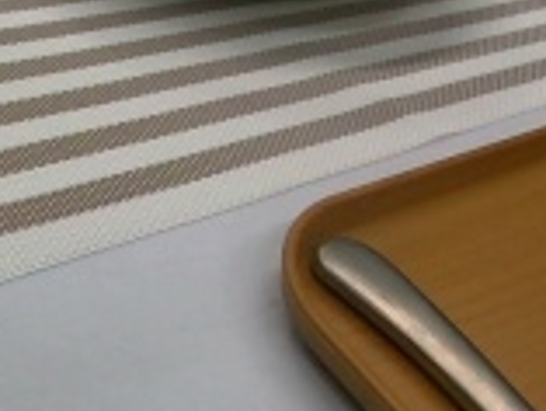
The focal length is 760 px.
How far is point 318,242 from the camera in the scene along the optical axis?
0.198 m

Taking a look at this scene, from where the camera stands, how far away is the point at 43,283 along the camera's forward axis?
177 mm

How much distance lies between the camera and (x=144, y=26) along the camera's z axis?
11.32 inches

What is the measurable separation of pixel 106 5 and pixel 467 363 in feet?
0.647

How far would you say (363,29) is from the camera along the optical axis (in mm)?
324

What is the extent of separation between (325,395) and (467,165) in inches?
3.76

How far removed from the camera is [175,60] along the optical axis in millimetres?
271

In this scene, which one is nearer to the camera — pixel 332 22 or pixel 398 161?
pixel 398 161

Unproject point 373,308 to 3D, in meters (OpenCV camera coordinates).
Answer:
(0.023, 0.025, 0.183)

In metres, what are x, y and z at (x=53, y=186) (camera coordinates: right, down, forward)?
(-0.061, -0.005, 0.204)

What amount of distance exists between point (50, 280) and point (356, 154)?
4.43 inches

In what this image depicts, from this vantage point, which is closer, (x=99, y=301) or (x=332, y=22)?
(x=99, y=301)

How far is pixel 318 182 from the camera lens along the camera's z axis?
0.233 meters

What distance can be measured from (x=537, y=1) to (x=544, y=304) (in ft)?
0.752

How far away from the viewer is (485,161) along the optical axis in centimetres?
23.9

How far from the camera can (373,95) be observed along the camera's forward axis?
282mm

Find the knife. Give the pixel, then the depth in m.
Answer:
[492, 402], 0.168 m

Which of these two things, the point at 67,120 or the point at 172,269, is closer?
the point at 172,269
